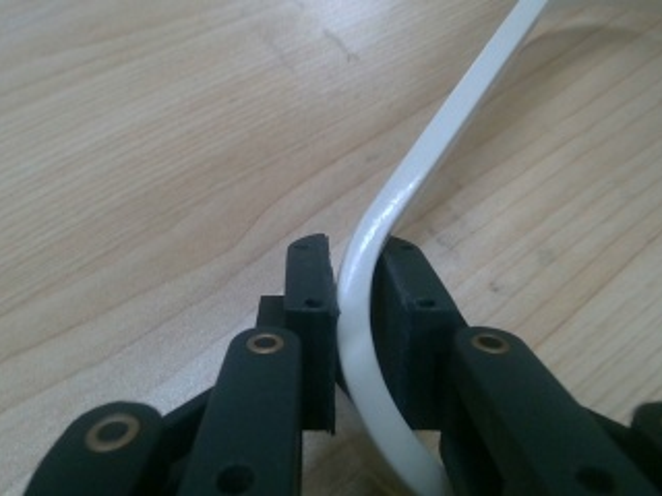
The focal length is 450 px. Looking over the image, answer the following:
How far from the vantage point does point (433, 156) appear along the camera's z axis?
0.392 ft

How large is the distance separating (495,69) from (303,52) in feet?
0.219

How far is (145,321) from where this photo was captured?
118 mm

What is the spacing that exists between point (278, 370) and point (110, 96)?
13.5cm

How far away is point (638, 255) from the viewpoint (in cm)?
12.7

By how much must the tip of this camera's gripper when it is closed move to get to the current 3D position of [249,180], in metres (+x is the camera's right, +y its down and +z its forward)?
(-0.028, -0.028, 0.024)

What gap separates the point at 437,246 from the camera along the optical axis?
0.128 metres

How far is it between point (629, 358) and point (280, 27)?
15.4 cm

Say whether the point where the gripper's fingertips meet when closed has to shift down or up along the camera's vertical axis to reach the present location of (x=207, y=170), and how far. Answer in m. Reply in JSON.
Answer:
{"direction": "up", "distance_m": 0.032}

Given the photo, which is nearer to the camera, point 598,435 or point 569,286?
point 598,435

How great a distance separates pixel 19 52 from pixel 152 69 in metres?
0.055

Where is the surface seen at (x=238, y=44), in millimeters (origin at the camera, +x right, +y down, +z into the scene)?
(-34, -76, 164)

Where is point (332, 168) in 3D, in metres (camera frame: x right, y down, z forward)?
(0.000, -0.025, 0.140)

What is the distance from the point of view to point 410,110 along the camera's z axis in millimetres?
150

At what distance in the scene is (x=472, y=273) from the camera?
12.4 centimetres

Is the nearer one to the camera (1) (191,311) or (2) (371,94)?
(1) (191,311)

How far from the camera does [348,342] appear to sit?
8.5 centimetres

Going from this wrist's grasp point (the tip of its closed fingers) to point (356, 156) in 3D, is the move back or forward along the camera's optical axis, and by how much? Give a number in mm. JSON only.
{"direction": "forward", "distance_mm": 28}

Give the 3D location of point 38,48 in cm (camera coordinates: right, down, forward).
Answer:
(-11.3, -7.7, 16.5)

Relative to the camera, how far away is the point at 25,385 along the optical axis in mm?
110

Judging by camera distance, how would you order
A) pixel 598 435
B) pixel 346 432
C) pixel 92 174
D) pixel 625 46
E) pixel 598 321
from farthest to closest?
1. pixel 625 46
2. pixel 92 174
3. pixel 598 321
4. pixel 346 432
5. pixel 598 435

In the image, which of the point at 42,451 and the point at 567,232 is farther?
the point at 567,232

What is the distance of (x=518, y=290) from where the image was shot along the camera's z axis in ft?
0.401

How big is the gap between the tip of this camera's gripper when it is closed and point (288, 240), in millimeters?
23

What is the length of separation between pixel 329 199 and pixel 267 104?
0.044 meters

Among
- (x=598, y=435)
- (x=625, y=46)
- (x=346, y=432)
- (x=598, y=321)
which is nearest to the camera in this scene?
(x=598, y=435)

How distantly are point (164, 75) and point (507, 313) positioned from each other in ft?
0.452
